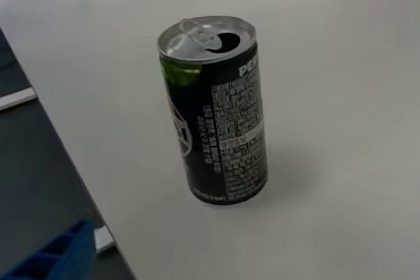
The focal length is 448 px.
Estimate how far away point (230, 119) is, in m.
0.236
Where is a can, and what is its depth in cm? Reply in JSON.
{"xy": [214, 114], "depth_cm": 23.1}
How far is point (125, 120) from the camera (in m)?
0.354
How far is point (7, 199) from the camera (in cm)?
136.9
